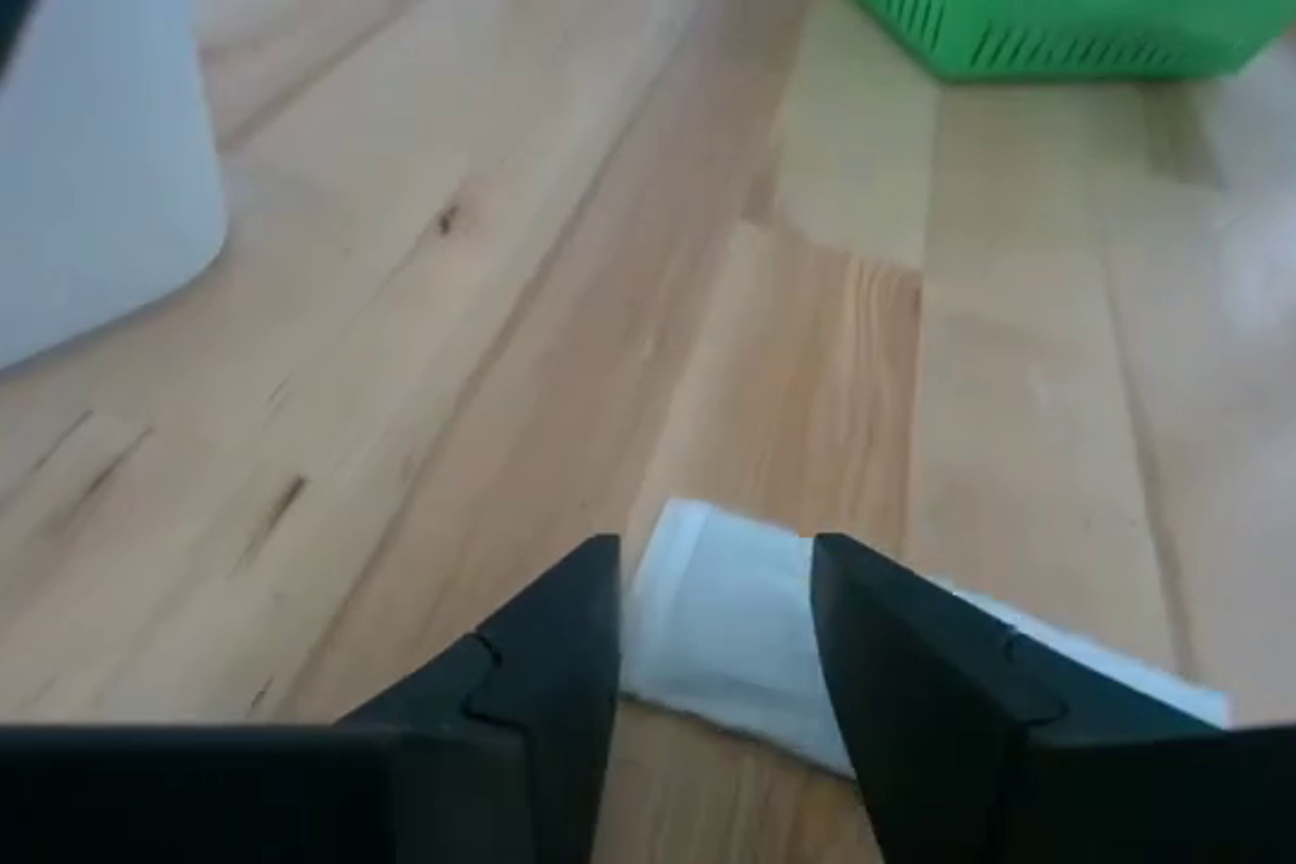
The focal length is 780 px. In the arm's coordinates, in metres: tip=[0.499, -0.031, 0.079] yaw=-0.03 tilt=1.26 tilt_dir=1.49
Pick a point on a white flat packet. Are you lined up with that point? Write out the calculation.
White flat packet: pixel (718, 630)
Going straight down, the gripper lands at: (710, 616)
Gap right in the picture ≈ 0.002 m
Gap up in the picture ≈ -0.002 m
Picture right, in the arm's axes = (cos(yaw), sin(yaw)) = (cos(-0.03), sin(-0.03)) = (1.000, -0.030)
Picture up, in the arm's axes = (-sin(yaw), cos(yaw)) = (0.030, 1.000)
Move = gap right * picture right + gap up * picture up = 0.002 * (1.000, -0.030) + (-0.002) * (0.030, 1.000) = (0.002, -0.002) m
Target = tip + move = (0.499, -0.031) + (0.002, -0.002) = (0.501, -0.033) m
Distance to move = sqrt(0.002^2 + (-0.002)^2) = 0.003 m
Lined up (within 0.02 m)? 0.003 < 0.02, so yes
